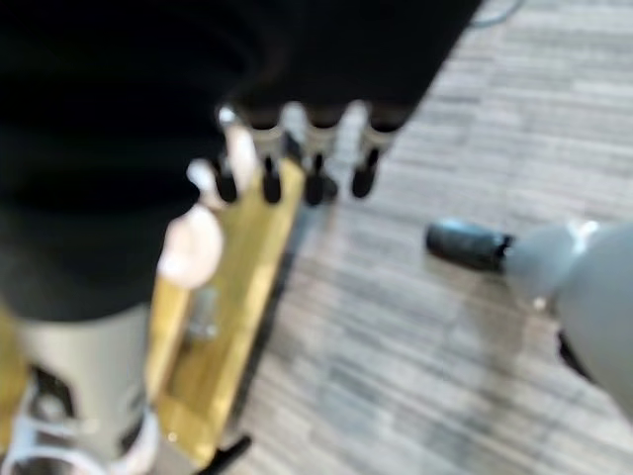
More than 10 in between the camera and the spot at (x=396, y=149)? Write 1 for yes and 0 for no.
1
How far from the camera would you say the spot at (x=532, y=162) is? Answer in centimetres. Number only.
48
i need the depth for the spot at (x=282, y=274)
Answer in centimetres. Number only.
64
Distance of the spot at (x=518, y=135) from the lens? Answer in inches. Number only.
19
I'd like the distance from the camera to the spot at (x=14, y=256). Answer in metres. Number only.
0.07
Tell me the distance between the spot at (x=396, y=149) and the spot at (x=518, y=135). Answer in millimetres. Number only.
187
